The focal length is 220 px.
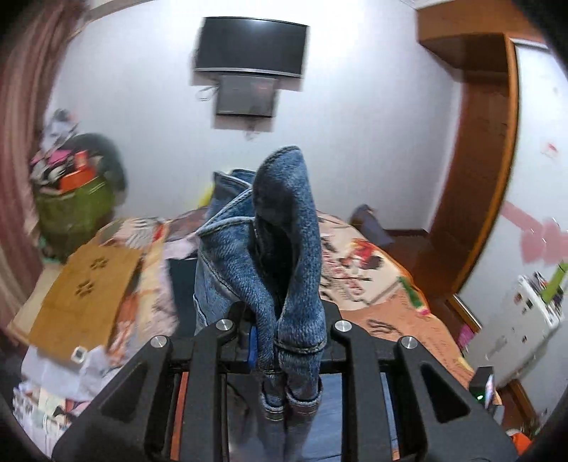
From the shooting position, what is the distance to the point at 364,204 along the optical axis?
1908 millimetres

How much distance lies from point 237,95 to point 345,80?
0.824 metres

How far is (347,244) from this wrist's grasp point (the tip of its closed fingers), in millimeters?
697

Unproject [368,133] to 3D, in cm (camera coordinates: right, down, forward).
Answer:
(68.0, -78.3, 157.7)

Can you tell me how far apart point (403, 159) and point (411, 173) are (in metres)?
0.207

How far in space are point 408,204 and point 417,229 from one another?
1.412ft

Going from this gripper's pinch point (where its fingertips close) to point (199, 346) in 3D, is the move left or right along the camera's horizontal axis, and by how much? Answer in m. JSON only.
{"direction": "left", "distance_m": 0.029}

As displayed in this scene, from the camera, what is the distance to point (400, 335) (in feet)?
1.414

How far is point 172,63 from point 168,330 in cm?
157.5

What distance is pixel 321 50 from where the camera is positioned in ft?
3.875

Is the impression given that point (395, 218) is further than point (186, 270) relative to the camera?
Yes

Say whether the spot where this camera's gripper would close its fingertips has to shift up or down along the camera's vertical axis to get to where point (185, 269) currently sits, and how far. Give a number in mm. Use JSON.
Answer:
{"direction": "down", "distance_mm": 80}

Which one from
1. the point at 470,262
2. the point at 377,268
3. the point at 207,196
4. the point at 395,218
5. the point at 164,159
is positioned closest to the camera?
the point at 377,268

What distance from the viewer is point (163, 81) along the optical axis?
107.0 centimetres

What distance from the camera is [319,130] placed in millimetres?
1500

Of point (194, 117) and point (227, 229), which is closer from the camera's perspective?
point (227, 229)

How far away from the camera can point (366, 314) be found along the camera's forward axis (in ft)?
1.735

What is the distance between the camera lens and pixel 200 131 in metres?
1.323

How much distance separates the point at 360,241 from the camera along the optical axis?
798 millimetres

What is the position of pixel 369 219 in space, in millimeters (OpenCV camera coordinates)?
(720, -80, 1782)

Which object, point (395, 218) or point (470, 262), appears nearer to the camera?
point (470, 262)

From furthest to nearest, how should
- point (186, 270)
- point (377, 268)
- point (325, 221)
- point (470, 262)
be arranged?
point (470, 262) → point (325, 221) → point (377, 268) → point (186, 270)

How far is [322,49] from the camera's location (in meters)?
1.176

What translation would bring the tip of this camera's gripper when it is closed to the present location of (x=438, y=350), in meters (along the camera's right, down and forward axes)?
(0.360, 0.250, 0.227)

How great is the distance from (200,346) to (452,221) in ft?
8.133

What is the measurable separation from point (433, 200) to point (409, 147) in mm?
787

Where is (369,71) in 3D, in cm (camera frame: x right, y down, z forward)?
(67.0, -125.3, 131.0)
